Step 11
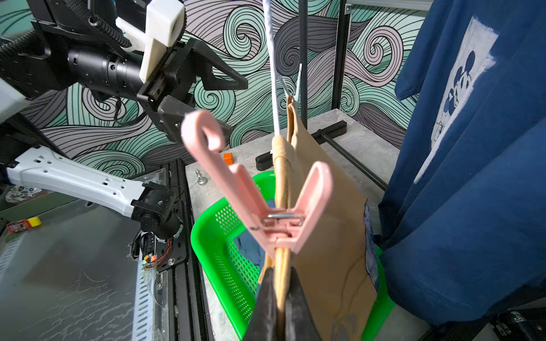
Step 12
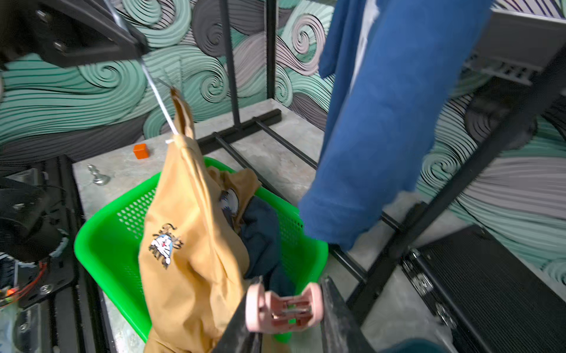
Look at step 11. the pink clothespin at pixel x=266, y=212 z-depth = 0.080 m
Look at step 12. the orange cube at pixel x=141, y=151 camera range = 0.576 m
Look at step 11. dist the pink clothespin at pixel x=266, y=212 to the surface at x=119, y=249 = 0.628 m
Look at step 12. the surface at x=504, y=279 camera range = 0.375 m
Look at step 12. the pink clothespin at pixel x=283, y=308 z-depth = 0.081 m
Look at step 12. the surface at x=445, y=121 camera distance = 0.489 m
